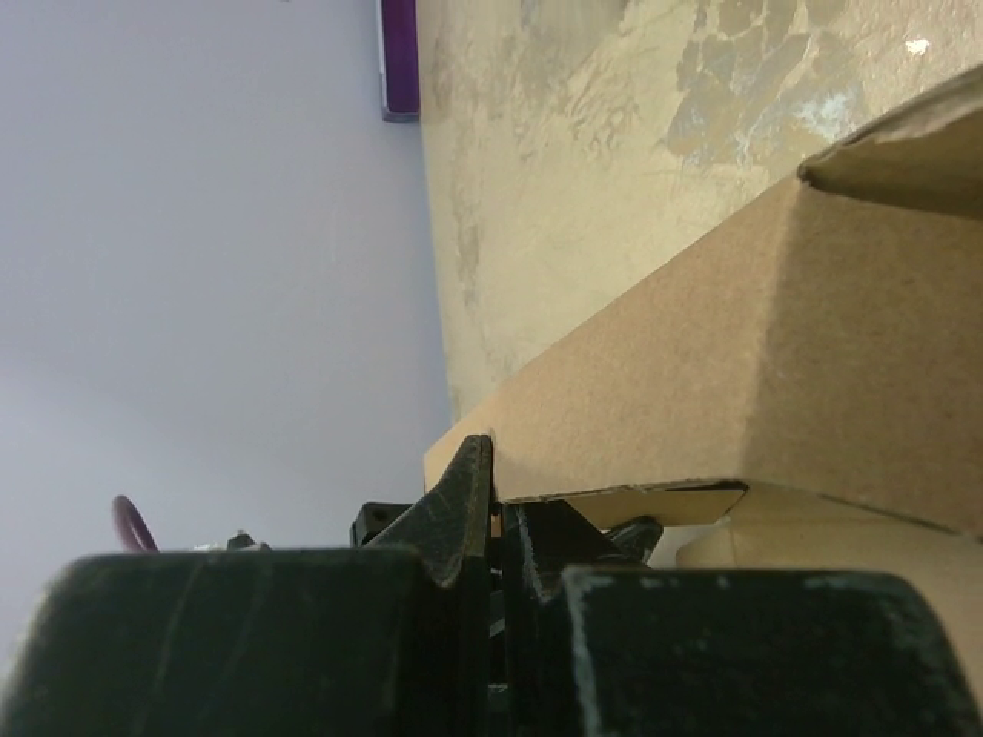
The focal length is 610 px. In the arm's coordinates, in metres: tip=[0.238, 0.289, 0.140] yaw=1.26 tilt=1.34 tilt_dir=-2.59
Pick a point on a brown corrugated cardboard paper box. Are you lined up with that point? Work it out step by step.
Brown corrugated cardboard paper box: at (779, 392)
Where the gripper would land if it went straight down: (888, 411)
Offset right in the image ≈ 0.093 m (measured in the arm's xy plane; from this camera angle, the point appears left of the landing spot)
Offset up in the image ≈ 0.034 m
Image right, in the arm's axes = (cos(yaw), sin(yaw)) = (cos(1.26), sin(1.26)) = (0.306, 0.952)
Image up, in the arm's axes = (-sin(yaw), cos(yaw)) = (-0.952, 0.306)
Move = offset right * image right + offset up * image up = 0.093 * (0.306, 0.952) + 0.034 * (-0.952, 0.306) = (-0.004, 0.099) m
Goal = tip + move = (0.238, 0.289) + (-0.004, 0.099) = (0.234, 0.388) m
Distance to move = sqrt((-0.004)^2 + 0.099^2) = 0.099 m
Lined up (within 0.02 m)? 0.099 >= 0.02, so no
